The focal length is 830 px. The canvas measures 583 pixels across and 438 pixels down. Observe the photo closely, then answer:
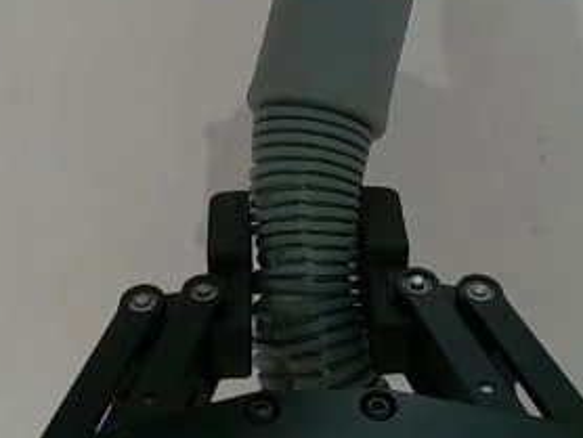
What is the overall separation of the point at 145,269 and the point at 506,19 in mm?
113

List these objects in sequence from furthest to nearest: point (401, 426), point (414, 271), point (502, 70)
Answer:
1. point (502, 70)
2. point (414, 271)
3. point (401, 426)

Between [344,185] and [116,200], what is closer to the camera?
[344,185]

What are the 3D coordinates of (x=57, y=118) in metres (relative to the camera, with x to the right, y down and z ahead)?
(-0.062, -0.027, 0.215)

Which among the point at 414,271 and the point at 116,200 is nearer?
the point at 414,271

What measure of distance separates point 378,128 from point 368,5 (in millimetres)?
25

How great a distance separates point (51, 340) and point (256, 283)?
80mm

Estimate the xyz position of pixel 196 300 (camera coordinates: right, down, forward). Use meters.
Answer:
(-0.018, 0.015, 0.154)

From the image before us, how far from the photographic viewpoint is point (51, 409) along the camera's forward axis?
0.22 metres

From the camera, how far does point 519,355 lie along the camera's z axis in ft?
0.47

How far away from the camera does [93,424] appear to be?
13.0 cm

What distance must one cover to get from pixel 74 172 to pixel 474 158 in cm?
10.4

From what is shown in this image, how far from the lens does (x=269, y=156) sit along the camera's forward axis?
0.545 feet

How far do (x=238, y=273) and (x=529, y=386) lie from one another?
2.26 inches

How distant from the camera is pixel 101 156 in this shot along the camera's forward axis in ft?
0.70

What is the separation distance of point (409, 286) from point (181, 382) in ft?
0.15

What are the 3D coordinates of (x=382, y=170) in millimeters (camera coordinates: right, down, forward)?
(23, -13, 212)

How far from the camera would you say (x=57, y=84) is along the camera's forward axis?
21.4 centimetres

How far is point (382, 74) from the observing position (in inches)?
6.59

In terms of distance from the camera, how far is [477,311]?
0.15 meters

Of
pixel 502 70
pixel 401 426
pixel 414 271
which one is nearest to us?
pixel 401 426

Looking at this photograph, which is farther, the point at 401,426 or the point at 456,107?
the point at 456,107

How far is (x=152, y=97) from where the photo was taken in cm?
21.3
